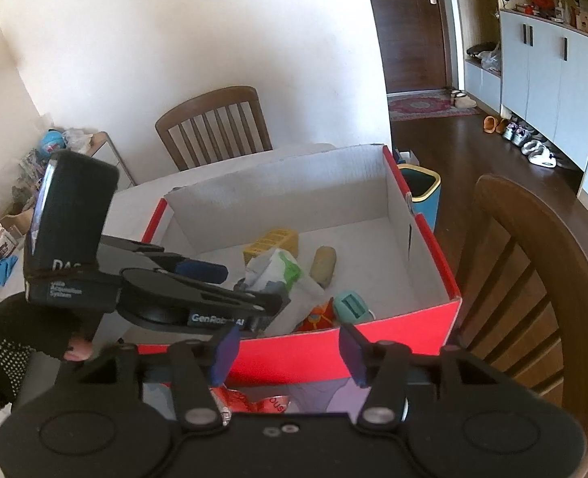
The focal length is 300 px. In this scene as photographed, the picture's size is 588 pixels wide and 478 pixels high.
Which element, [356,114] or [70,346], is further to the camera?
[356,114]

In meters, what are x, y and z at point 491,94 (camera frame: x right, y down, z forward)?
(1.626, -1.221, 1.889)

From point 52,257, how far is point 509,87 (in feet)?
8.354

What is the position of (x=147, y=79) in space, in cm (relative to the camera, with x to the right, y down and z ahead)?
(-62.3, -69.8, 106.0)

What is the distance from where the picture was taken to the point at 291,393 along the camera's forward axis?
0.833 feet

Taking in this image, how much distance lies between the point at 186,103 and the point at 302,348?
1.180 metres

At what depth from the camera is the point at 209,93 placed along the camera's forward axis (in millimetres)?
1075

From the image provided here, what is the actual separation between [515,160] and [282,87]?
1.596 metres

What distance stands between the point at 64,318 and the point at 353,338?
0.145 meters

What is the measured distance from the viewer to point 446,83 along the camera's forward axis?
2.468 metres

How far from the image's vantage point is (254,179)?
34.9cm

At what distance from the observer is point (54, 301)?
0.107 metres

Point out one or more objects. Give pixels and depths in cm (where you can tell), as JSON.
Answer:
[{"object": "red snack bag", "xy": [253, 400]}, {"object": "blue bin", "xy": [421, 193], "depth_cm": 115.0}, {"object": "orange toy", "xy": [318, 319], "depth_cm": 28.8}, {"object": "purple packet", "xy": [330, 395], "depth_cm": 24.5}]

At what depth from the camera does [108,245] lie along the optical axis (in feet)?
0.622

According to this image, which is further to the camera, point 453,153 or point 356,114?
point 453,153

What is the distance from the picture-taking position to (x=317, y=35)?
98.4 cm

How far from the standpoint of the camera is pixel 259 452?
44mm

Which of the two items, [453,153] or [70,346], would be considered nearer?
[70,346]
